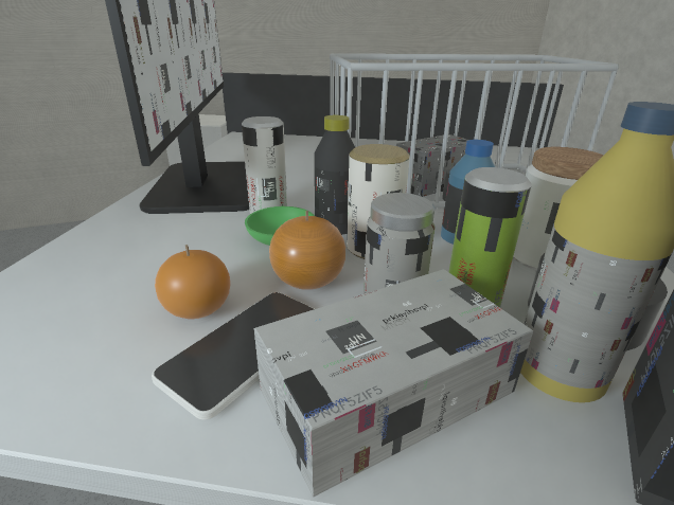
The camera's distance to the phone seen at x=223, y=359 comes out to 32.8 centimeters.
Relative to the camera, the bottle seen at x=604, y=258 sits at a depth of 25.2 centimeters.
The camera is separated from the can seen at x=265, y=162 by 52.5 centimeters.
